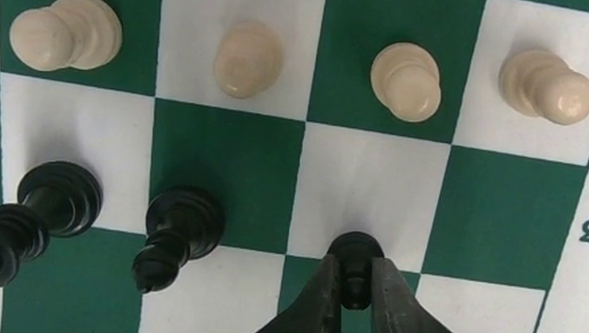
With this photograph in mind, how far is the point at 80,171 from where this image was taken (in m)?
0.15

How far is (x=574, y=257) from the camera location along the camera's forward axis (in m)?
0.15

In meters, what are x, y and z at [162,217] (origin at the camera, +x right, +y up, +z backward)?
(-0.032, -0.012, -0.145)

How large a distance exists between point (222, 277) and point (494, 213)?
0.07 meters

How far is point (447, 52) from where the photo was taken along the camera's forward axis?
0.14 metres

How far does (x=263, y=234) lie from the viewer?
0.508ft

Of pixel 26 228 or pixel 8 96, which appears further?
pixel 8 96

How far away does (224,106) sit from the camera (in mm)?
146

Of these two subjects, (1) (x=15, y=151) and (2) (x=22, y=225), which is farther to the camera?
(1) (x=15, y=151)

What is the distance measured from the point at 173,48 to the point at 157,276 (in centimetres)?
5.4

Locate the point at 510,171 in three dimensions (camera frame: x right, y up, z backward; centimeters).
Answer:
(5.6, -0.1, -14.5)

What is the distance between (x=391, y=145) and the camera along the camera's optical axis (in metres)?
0.15

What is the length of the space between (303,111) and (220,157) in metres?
0.02

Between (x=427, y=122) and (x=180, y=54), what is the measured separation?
0.06 meters

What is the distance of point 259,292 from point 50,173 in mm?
60

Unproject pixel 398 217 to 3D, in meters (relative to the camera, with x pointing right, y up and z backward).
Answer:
(0.028, -0.013, -0.151)

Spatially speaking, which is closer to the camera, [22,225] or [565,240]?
[22,225]

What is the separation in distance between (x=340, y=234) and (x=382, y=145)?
0.03 m

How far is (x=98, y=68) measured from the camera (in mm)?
146

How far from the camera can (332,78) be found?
14.2 cm

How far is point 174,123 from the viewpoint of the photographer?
0.15 metres
